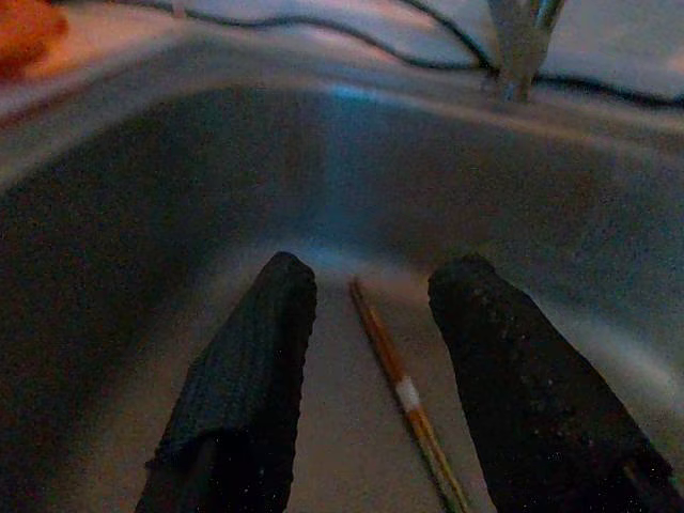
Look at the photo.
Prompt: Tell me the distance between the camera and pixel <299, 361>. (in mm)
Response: Looking through the camera, pixel <299, 361> is about 81 mm away.

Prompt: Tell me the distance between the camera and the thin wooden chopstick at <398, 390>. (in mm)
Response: The z-distance from the camera to the thin wooden chopstick at <398, 390> is 325 mm.

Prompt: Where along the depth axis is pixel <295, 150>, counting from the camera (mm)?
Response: The image puts pixel <295, 150> at a depth of 338 mm.

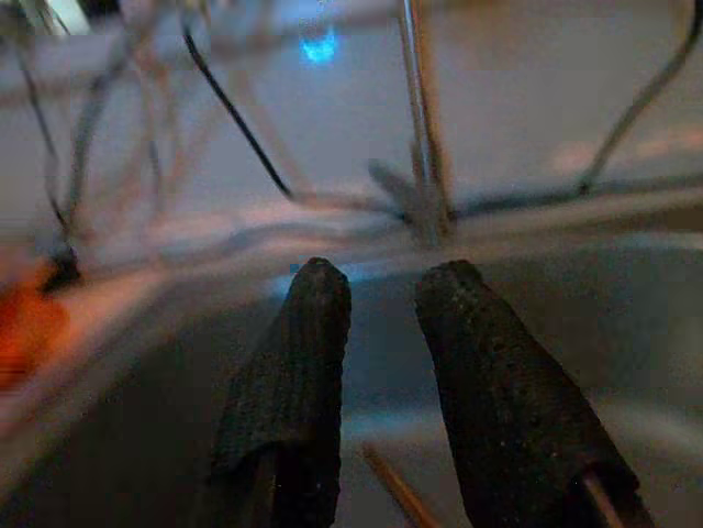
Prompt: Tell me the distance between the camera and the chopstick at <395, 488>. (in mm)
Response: Looking through the camera, the chopstick at <395, 488> is about 371 mm away.

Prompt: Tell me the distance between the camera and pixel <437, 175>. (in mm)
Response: The z-distance from the camera to pixel <437, 175> is 389 mm.

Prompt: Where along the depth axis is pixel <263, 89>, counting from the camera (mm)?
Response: The image puts pixel <263, 89> at a depth of 417 mm.

